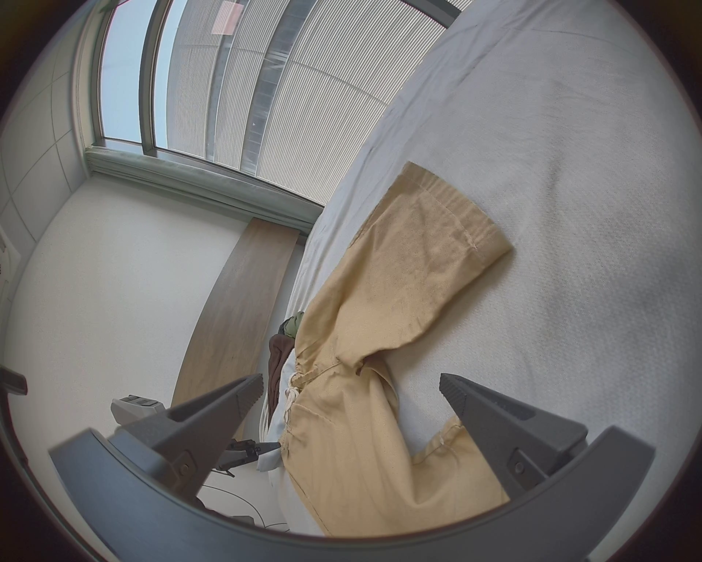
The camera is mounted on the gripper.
- Which is closer to the camera if you compare the surface at (208, 303) and the surface at (278, 260)?
= surface at (208, 303)
- The surface at (185, 228) — depth? Give it in m. Number only.
= 1.092
- Do you think the surface at (313, 205) or the surface at (189, 326) is closer to the camera?
= surface at (189, 326)
- Please verify whether the lens is less than 0.6 meters from the surface at (342, 154).
= No
- how far away is the surface at (278, 282) from the camera in this shot
Give it in m. Number only.
= 1.174
- How far apart, point to point, are the surface at (278, 260) and the surface at (313, 205)? Give it in m. Number only.
= 0.461
- I'm wondering how far the surface at (342, 154) is from the surface at (208, 303). Give it in m. Number only.
= 1.195
